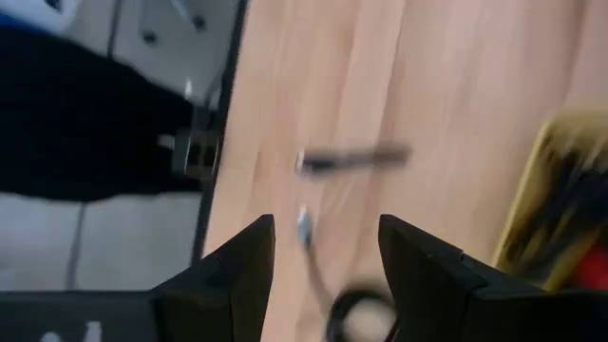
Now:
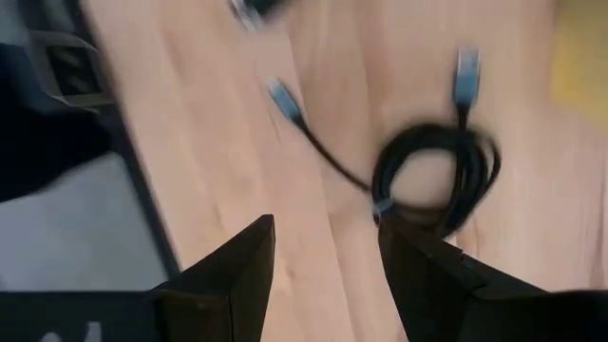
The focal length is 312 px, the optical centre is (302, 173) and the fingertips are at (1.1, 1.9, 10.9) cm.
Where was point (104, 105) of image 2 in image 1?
[205, 180]
